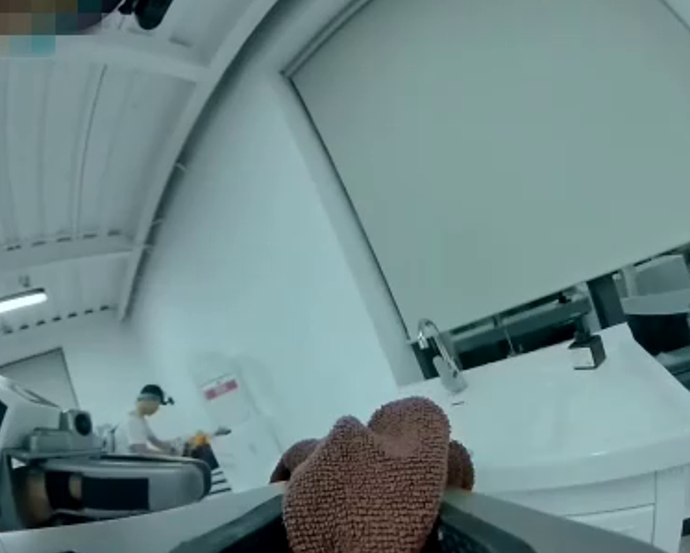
Does the surface at (265, 270) fall at a range of less than 3000 millimetres from the camera? (Y/N)
Y
how far away is the surface at (424, 232) from the camera in this shot
Give it in millimeters. Just the number.
1092
Depth to the surface at (539, 259), please. Give it in millimeters. Just the number.
829
Range to the surface at (169, 293), in millimeters? Just the number.
2315
Is the gap between the camera and the surface at (394, 455) smaller than 35 millimetres? (Y/N)
N
Camera-to-surface at (209, 106) range, in millimeters? Just the number.
1735
camera to the surface at (465, 100) distance pls
Give it in millimeters. Just the number.
957
Between the surface at (424, 232) and the surface at (209, 106), what's the distance, in millimeters? Just the number.
1685
